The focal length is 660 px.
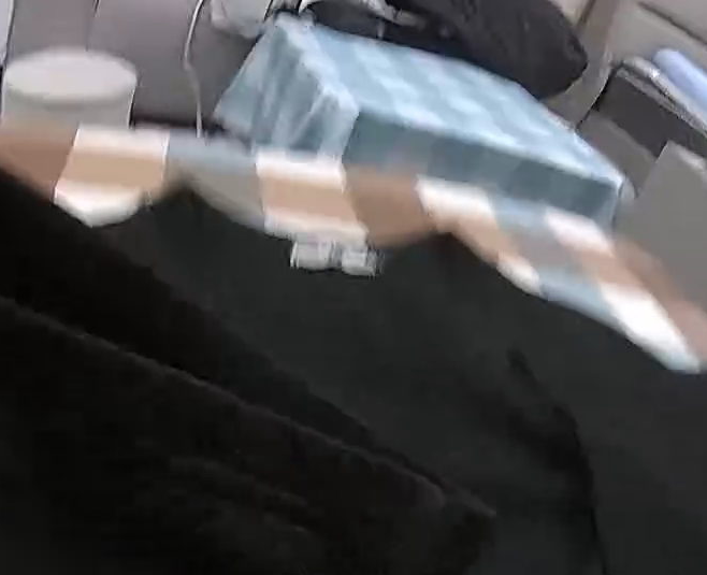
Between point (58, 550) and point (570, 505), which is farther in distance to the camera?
point (570, 505)

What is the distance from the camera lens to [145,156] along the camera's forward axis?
0.51m

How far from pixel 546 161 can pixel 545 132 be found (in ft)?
0.73

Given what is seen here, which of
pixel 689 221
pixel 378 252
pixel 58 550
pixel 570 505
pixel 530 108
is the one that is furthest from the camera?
pixel 530 108

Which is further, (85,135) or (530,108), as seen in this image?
(530,108)

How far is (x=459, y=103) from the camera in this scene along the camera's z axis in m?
1.30

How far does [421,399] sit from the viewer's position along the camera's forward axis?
0.37 m

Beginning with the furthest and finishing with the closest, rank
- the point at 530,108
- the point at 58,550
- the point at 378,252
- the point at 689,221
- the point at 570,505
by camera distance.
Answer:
the point at 530,108 > the point at 689,221 > the point at 378,252 > the point at 570,505 > the point at 58,550

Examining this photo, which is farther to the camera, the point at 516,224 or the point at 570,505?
the point at 516,224

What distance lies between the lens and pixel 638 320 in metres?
0.56

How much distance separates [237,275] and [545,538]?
0.792ft

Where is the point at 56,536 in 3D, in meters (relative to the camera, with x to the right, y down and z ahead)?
(-0.099, 0.078, 0.191)

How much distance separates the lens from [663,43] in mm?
2787

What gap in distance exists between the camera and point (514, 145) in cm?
118.5

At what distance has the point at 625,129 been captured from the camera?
264.4cm

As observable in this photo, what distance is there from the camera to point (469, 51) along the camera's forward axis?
1666 mm

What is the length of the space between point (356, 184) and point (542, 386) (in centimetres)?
26.3

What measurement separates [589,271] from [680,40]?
283.5 cm

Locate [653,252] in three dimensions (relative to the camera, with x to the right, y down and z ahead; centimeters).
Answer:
(47.6, -7.3, 98.4)

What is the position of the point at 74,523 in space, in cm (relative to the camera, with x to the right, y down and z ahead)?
(-9.2, 7.3, 19.2)

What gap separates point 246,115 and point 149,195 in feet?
3.45

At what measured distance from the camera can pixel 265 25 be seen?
1.48 meters

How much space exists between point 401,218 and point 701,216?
1.936ft
